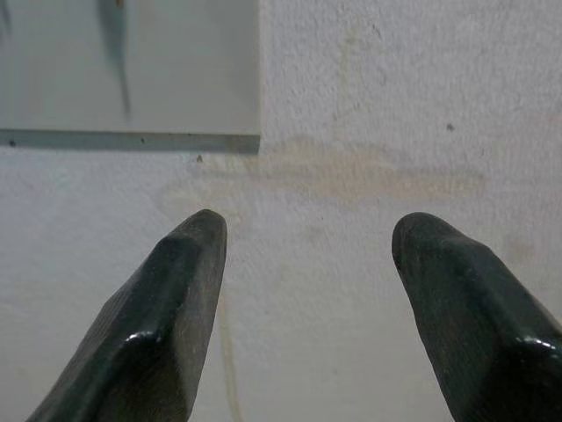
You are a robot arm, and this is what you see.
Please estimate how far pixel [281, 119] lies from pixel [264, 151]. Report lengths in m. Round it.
around 0.02 meters
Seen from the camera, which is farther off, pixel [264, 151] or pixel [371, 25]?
pixel [264, 151]
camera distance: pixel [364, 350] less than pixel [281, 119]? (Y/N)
N
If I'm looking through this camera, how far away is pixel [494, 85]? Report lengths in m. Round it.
around 0.17 meters
